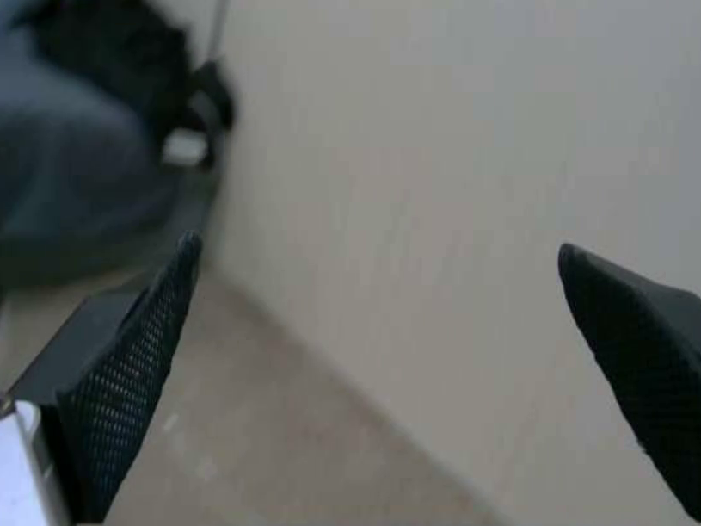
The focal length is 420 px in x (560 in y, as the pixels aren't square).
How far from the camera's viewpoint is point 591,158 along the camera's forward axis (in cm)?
72.3

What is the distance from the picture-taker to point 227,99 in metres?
1.071

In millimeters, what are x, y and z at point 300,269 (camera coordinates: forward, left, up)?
(1040, 122, -14)

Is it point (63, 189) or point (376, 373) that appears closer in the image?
point (63, 189)

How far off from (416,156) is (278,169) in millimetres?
360

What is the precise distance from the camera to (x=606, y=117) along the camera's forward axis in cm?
70.7

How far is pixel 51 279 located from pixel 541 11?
1.014 meters

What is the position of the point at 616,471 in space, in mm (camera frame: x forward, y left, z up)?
(741, -471, -277)

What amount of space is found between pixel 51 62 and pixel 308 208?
2.050 ft

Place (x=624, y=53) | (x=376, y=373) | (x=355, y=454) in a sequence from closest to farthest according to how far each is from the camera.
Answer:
(x=624, y=53), (x=355, y=454), (x=376, y=373)

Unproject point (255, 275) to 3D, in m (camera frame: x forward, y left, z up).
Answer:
(1.113, 0.251, -0.026)

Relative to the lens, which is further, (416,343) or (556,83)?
(416,343)

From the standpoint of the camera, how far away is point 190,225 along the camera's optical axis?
3.653 feet

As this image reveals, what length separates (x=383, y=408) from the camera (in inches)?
37.69

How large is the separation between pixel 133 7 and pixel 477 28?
35.91 inches

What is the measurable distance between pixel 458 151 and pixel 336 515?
21.58 inches

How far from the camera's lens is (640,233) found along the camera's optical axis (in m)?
0.697

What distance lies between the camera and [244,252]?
1125 mm

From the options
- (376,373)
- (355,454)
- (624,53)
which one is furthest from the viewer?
(376,373)

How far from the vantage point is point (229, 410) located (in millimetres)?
783

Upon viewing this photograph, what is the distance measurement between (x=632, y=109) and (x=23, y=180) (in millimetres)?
1019

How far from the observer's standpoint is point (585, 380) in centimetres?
75.4

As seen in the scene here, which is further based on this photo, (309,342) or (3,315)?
(309,342)
